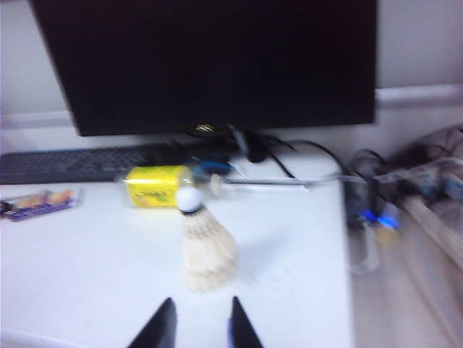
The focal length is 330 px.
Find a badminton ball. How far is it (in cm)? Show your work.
Position in the image: (210, 246)
Edges: (184, 239), (231, 235)
Size in the image = sqrt((231 - 184)^2 + (239 - 235)^2) = 47 px
Actual size: about 5.3 cm
Distance from the camera = focal length * actual size / size in the image = 330 * 5.3 / 47 = 37.2 cm
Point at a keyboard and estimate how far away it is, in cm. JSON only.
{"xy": [105, 163], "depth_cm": 65.7}
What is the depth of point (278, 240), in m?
0.417
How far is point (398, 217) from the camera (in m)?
0.506
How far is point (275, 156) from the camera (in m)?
0.633
